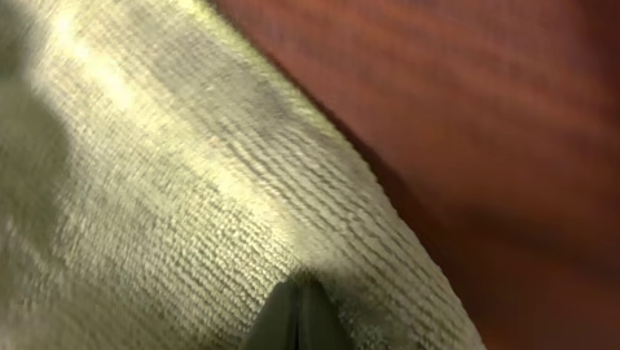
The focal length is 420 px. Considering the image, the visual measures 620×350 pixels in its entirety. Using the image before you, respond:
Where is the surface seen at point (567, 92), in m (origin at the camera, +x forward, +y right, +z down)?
(0.091, 0.055, -0.018)

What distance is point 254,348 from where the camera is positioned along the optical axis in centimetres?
6.5

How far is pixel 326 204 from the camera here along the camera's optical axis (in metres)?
0.09

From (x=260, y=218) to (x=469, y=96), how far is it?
2.14 inches

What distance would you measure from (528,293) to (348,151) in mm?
50

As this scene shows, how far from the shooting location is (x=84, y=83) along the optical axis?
105 mm

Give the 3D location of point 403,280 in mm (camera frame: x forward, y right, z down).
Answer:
(92, 20, 23)

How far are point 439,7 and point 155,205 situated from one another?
82 mm

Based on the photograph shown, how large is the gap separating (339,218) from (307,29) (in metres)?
0.04

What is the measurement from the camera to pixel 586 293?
9.1cm

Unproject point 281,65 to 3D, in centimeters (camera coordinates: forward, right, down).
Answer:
(10.0, -0.7, -2.6)

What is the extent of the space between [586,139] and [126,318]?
4.45 inches

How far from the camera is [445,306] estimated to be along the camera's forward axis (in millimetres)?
92

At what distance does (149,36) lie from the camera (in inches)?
4.03

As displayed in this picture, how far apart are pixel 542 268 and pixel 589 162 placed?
25 mm

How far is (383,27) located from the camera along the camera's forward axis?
3.79 inches

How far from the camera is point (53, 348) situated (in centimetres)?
10.3

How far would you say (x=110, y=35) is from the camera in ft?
0.34
